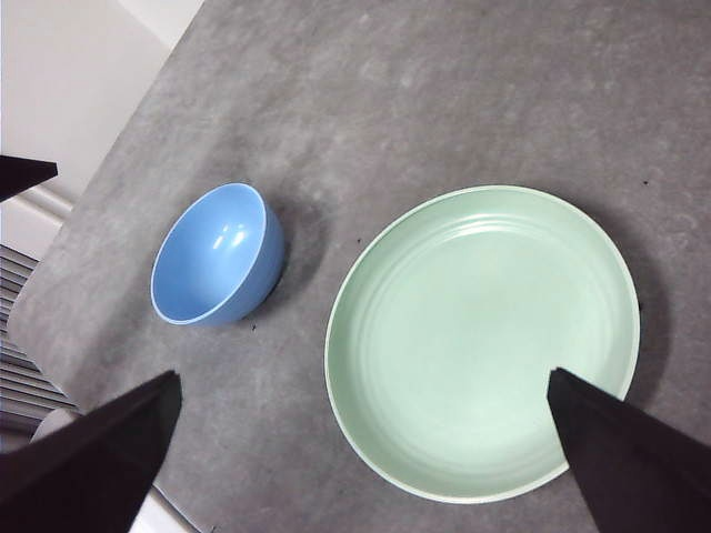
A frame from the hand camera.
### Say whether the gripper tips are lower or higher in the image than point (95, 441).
higher

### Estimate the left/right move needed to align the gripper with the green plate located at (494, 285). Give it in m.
0.086 meters to the right

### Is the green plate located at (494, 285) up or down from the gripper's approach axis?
down

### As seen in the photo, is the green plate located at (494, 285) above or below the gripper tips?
above

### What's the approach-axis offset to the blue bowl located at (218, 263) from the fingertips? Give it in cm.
35.7 centimeters

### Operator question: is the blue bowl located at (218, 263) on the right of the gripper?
no

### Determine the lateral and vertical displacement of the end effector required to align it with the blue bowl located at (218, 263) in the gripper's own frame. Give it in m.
0.144 meters to the left; 0.105 meters down

